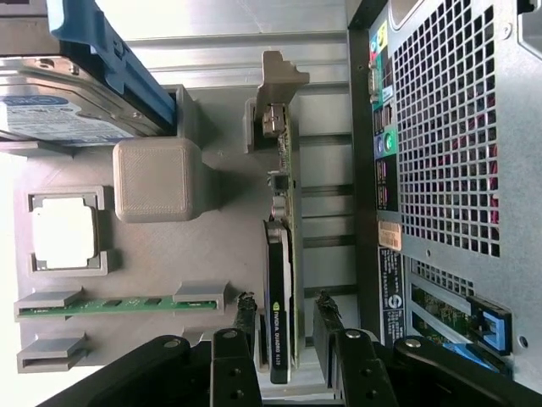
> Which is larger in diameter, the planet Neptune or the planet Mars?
Neptune is larger in diameter than Mars.
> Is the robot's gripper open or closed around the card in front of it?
The gripper is open, with one jaw on each side of the card.
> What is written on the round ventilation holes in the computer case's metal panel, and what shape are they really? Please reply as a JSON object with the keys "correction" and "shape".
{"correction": "The ventilation holes are not round, and nothing is written on them.", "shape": "square"}
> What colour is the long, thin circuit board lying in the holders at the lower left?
The long, thin circuit board is green.
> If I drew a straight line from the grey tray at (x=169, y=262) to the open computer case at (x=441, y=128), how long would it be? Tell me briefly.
It comes to 20.2 centimetres.
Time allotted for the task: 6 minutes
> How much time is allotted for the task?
6 minutes
